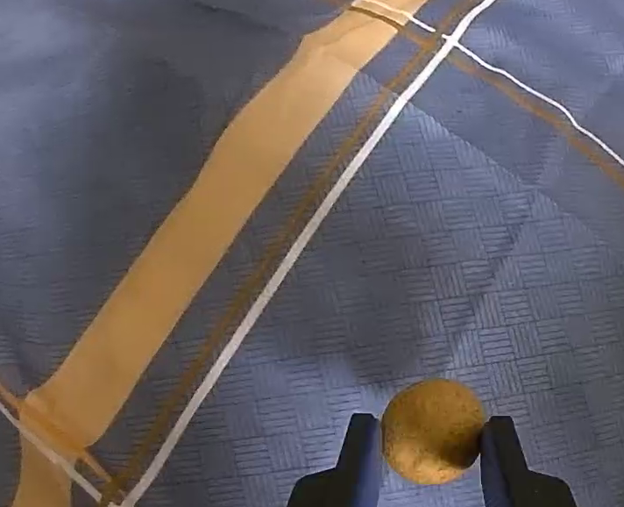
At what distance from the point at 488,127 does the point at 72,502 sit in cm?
19.4

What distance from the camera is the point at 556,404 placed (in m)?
0.15

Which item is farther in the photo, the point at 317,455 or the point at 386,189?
the point at 386,189

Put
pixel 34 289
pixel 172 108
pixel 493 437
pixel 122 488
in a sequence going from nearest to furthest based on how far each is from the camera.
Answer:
pixel 493 437
pixel 122 488
pixel 34 289
pixel 172 108

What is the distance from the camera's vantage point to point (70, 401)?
0.16 m

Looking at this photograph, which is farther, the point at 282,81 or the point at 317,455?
the point at 282,81

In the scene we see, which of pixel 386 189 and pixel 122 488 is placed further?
pixel 386 189

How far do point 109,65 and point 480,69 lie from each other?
0.15 m

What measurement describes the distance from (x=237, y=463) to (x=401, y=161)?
0.372 feet

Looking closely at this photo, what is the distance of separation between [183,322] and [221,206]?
4.0 cm

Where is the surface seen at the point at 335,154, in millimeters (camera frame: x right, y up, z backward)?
(7, 34, -185)

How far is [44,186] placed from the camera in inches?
7.31

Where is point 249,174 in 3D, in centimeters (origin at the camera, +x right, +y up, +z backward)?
(-2.2, 2.7, -18.4)

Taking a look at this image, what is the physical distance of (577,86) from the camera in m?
0.20

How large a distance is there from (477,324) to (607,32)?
15.5 centimetres

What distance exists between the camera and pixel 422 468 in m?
0.12

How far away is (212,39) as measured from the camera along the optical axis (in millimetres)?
205

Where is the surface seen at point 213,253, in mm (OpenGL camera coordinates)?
(-33, 0, -175)

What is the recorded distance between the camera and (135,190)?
0.18 m

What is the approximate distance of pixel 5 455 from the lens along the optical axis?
15.3 centimetres

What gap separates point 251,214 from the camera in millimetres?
179

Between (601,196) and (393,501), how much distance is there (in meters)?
0.13

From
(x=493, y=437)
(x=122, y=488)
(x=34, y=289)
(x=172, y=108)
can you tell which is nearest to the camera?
(x=493, y=437)
